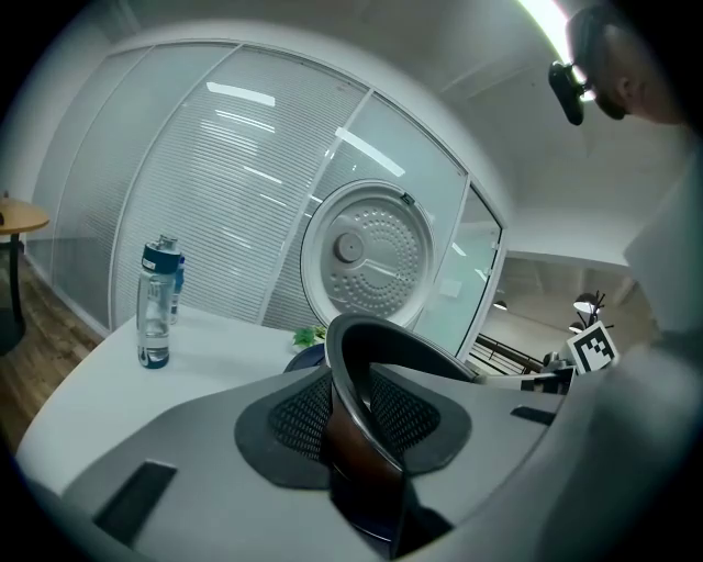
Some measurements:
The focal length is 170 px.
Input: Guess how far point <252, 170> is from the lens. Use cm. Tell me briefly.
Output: In this image, the depth of point <252, 170> is roughly 69.2 centimeters.
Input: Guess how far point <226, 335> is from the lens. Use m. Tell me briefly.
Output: The estimated depth of point <226, 335> from the camera is 0.432 meters.
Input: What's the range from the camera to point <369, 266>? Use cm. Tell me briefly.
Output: Relative to the camera, point <369, 266> sits at a depth of 26.4 centimeters.
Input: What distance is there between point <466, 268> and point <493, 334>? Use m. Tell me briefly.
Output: A straight line from point <466, 268> to point <493, 334> would be 4.460 meters long.
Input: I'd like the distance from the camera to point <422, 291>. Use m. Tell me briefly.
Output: Point <422, 291> has a depth from the camera of 0.323 meters.
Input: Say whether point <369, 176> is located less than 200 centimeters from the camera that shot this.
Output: yes
